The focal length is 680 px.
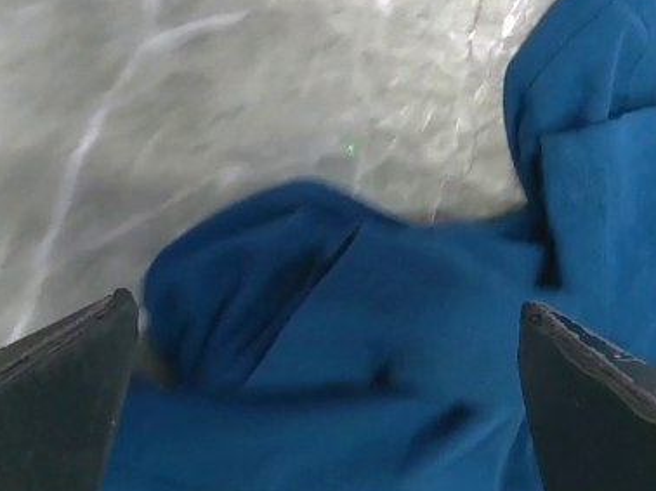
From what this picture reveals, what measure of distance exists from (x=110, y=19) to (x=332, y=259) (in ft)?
0.28

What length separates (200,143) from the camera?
19.8cm

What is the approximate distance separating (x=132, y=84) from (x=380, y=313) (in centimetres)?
9.1

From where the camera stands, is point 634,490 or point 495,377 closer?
point 634,490

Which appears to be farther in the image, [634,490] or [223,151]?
[223,151]

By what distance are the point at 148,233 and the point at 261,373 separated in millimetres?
52

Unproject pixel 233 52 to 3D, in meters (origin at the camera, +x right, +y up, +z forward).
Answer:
(-0.027, 0.055, 0.194)

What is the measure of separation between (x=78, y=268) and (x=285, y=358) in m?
0.06

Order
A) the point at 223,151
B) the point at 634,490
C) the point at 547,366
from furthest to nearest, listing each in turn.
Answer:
the point at 223,151
the point at 547,366
the point at 634,490

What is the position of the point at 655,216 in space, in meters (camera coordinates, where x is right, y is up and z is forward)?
(0.124, 0.011, 0.251)

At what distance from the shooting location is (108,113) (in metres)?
0.18

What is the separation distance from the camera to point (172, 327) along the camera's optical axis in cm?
19.7

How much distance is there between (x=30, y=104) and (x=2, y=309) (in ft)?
0.18

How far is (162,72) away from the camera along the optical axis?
0.19 m

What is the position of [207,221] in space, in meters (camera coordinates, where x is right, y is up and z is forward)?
(-0.036, 0.007, 0.205)

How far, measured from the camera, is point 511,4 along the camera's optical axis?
0.772ft

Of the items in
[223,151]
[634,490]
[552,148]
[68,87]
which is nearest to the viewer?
[634,490]

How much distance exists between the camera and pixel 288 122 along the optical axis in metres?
0.21

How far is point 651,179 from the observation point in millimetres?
251

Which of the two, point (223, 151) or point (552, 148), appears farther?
point (552, 148)

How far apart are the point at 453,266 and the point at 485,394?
0.148 ft

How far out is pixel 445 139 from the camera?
241 millimetres

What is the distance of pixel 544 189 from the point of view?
241 millimetres
